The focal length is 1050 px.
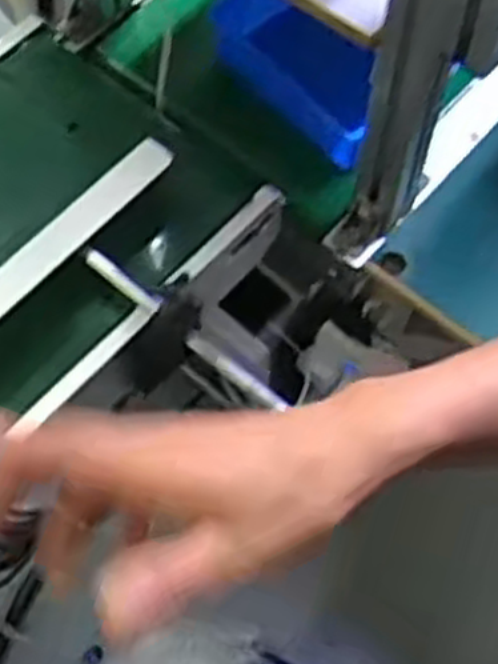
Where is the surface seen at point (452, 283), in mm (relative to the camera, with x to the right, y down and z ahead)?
(182, -45, 953)

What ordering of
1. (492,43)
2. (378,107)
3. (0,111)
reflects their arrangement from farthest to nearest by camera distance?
(0,111) > (378,107) > (492,43)

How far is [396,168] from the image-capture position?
32.64 inches

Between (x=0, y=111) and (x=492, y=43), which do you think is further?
(x=0, y=111)

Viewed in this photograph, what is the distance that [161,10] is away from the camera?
997mm

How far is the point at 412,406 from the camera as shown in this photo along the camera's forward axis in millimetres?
431

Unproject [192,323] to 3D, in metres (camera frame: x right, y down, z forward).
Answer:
(-0.038, -0.006, 0.704)

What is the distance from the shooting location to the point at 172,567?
387 mm

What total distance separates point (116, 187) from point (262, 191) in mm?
121

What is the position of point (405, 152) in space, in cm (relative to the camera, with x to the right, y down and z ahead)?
(12.3, -14.1, 81.7)

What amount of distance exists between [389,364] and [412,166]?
24.9 centimetres

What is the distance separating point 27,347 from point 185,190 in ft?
0.607

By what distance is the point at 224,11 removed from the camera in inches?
37.18

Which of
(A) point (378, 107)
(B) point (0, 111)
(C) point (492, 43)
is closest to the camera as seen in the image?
(C) point (492, 43)

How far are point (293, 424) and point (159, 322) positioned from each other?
0.305 meters

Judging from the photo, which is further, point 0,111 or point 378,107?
point 0,111

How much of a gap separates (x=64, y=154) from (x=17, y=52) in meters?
0.117

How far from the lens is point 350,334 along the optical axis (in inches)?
40.13

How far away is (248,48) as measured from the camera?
2.983 ft

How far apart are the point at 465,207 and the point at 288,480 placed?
0.560 metres

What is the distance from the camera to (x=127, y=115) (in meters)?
0.853

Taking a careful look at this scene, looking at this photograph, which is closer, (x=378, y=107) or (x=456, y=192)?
(x=378, y=107)

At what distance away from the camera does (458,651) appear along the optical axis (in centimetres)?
137.6
